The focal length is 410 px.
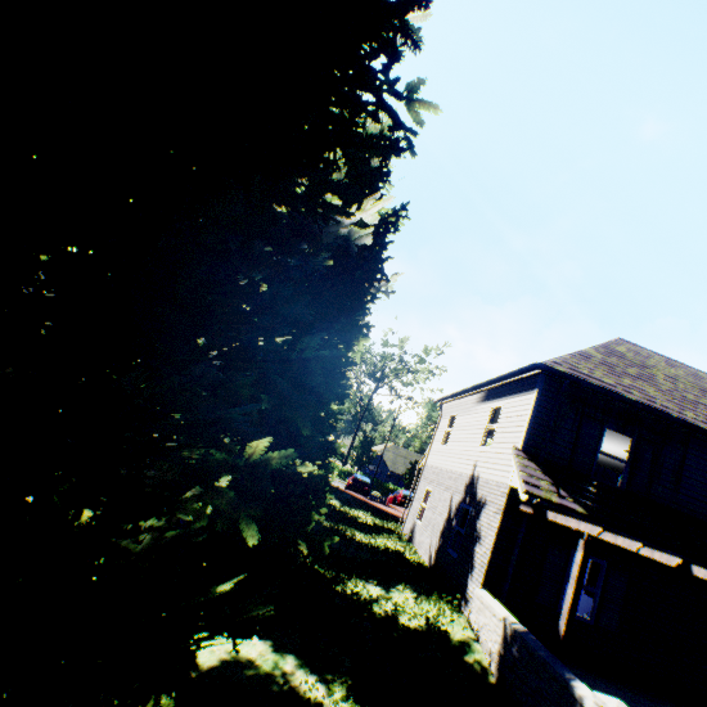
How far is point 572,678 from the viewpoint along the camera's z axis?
6320mm

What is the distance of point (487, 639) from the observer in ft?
29.2

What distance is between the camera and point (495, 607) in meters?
9.10

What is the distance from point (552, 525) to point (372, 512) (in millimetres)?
14004

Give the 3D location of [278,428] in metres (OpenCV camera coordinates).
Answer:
(-1.15, 1.16, 6.34)

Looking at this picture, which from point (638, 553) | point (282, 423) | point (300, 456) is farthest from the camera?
point (638, 553)

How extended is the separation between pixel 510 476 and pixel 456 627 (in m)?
3.91

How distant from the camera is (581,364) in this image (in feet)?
40.6

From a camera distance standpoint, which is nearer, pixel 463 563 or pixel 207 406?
pixel 207 406

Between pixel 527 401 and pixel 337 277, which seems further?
pixel 527 401

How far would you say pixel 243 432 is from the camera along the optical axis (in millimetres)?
1417

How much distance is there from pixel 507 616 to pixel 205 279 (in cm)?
987

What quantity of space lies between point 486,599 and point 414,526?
28.3ft

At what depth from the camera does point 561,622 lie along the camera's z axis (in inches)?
288

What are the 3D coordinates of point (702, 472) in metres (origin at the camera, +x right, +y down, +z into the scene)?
(9.87, 3.38, 11.18)

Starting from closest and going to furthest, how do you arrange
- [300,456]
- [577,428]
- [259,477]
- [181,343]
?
[181,343] < [259,477] < [300,456] < [577,428]

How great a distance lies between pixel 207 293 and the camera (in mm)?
1623

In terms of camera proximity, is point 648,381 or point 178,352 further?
point 648,381

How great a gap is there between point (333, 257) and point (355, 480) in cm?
2850

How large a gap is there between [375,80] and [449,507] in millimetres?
14506

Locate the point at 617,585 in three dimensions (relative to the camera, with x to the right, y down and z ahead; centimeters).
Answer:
(691, 609, 1040)

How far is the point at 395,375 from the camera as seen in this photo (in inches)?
2268

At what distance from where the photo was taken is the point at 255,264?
6.04ft
